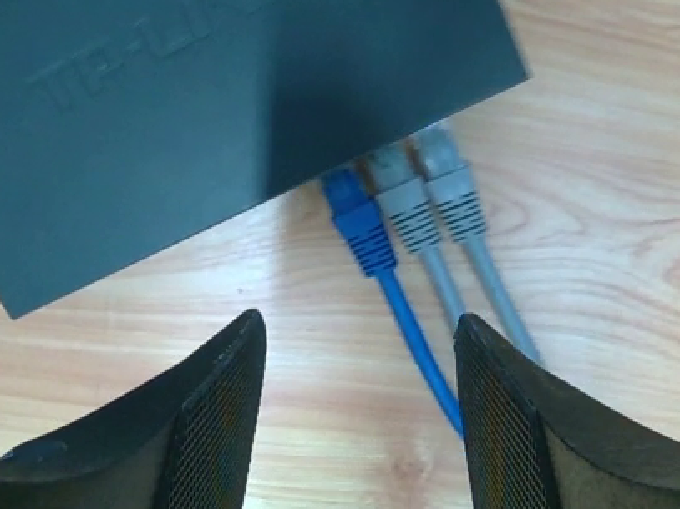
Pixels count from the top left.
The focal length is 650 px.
> does the point at [498, 393] sit closer to the lens than the flat black switch at [169, 39] does
[a] Yes
[b] No
a
> Depth reading at the point at [79, 95]?
[a] 235 millimeters
[b] 168 millimeters
[c] 462 millimeters
[d] 330 millimeters
b
> distance from camera to the point at [218, 377]?
[a] 49 millimeters
[b] 104 millimeters
b
> What depth would a depth sensor at the camera report for the point at [162, 35]?
[a] 58 millimeters
[b] 273 millimeters
[c] 163 millimeters
[d] 97 millimeters
c
> Please report the distance between the lens and the point at [642, 74].
[a] 126 millimeters
[b] 184 millimeters
b
